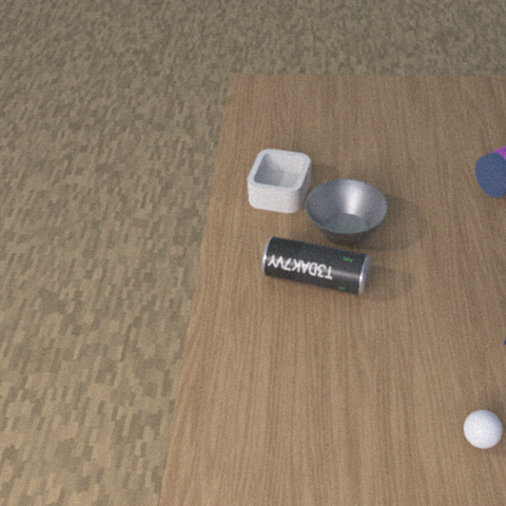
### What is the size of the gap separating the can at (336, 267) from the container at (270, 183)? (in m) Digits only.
0.088

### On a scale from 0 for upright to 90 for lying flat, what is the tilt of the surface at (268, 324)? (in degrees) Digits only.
90

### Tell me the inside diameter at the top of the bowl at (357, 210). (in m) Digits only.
0.108

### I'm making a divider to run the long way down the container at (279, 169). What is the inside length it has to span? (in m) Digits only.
0.073

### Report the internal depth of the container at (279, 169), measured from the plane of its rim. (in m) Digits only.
0.032

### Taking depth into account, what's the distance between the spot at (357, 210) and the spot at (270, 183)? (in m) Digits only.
0.139

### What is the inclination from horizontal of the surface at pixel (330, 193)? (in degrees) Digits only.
63

